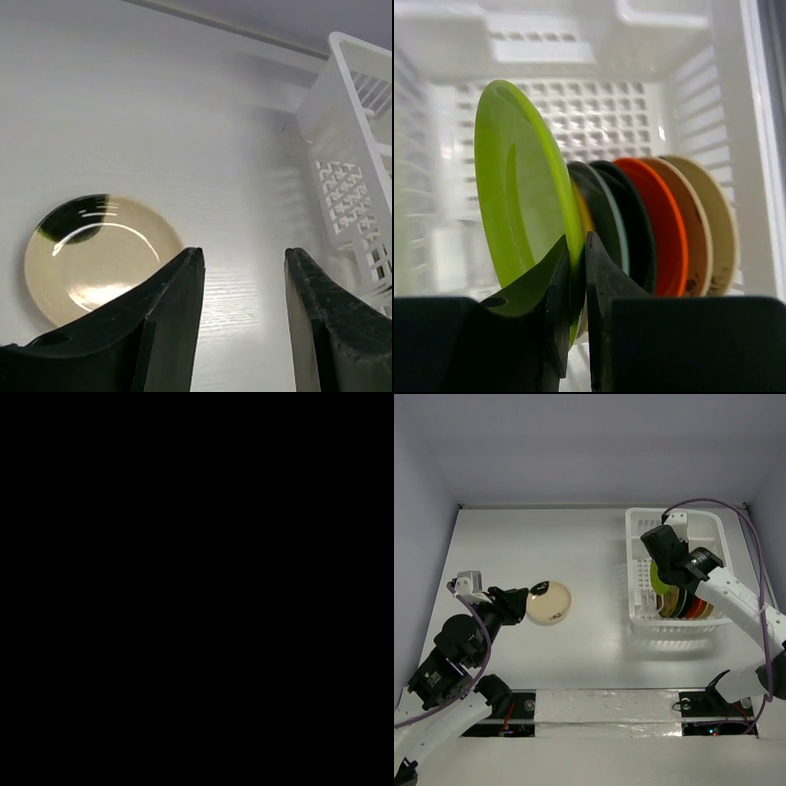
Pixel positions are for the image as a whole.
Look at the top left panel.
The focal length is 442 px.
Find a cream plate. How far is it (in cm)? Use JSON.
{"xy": [99, 257], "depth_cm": 42.3}
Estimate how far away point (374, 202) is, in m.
0.47
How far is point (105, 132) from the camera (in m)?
0.50
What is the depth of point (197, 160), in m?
0.55
